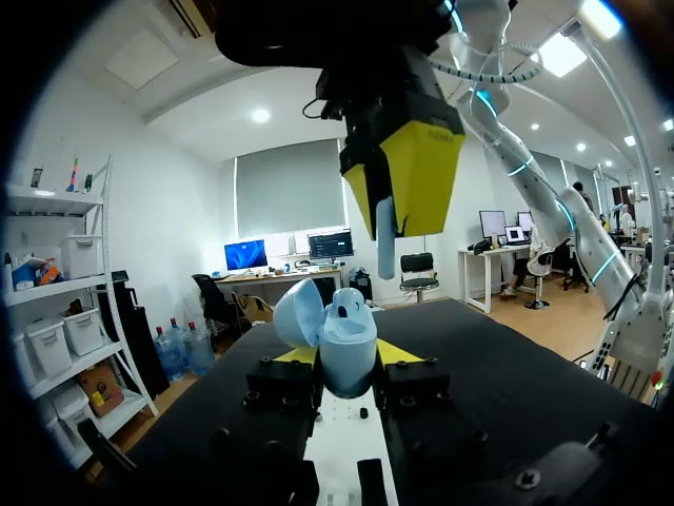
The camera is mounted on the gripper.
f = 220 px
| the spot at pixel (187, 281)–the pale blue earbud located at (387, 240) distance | 271 centimeters. |
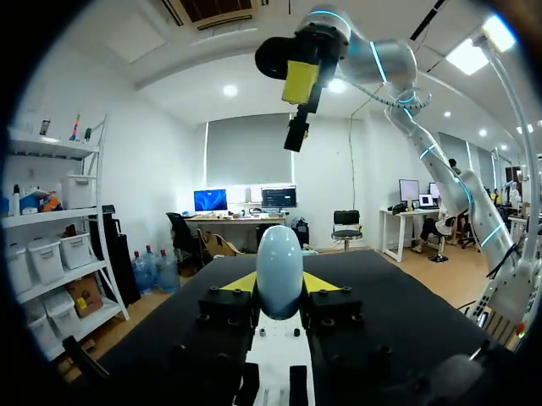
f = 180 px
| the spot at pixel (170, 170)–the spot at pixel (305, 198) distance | 220 centimeters. |
